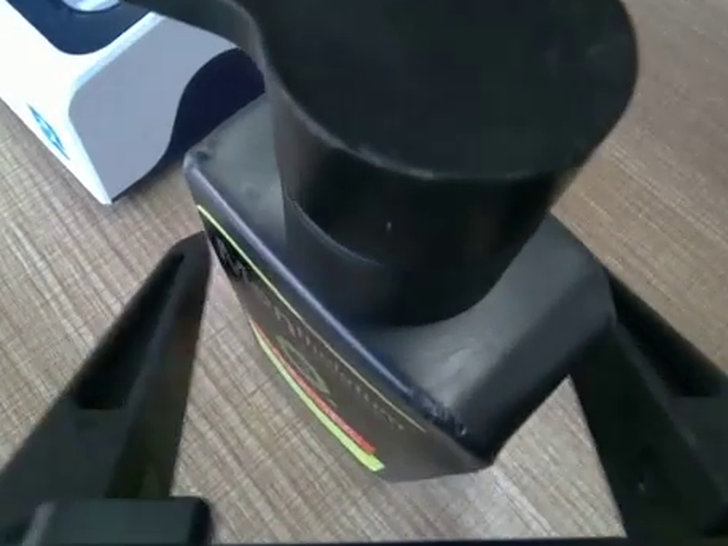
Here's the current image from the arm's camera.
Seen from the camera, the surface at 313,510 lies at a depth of 167 mm.
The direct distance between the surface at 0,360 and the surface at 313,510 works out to 121 mm.
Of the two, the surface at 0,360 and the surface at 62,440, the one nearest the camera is the surface at 62,440.
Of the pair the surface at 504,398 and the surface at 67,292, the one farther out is the surface at 67,292.
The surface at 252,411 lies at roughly 178 mm from the camera.
